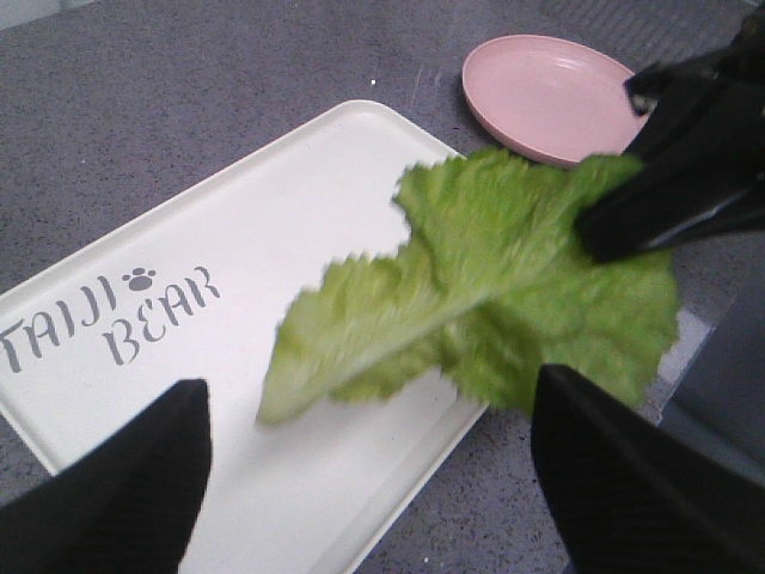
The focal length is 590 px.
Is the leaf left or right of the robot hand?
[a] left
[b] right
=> b
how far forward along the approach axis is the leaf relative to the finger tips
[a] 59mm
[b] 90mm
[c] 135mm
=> b
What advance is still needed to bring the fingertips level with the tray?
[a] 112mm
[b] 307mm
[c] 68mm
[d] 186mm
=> b
